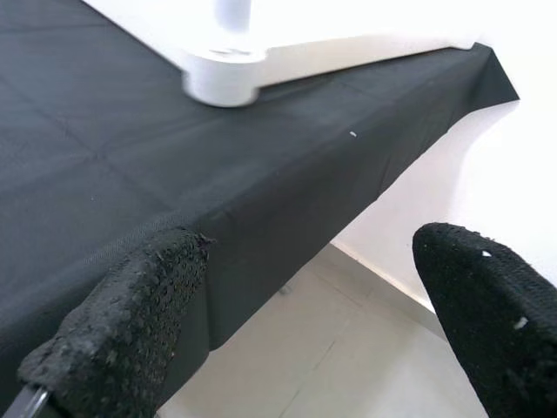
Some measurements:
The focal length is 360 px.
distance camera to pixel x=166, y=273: 7.5 centimetres
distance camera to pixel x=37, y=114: 20.1 centimetres
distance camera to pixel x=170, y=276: 7.7 centimetres
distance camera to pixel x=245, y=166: 20.7 centimetres
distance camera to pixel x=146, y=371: 6.6 centimetres
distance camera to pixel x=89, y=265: 13.9 centimetres
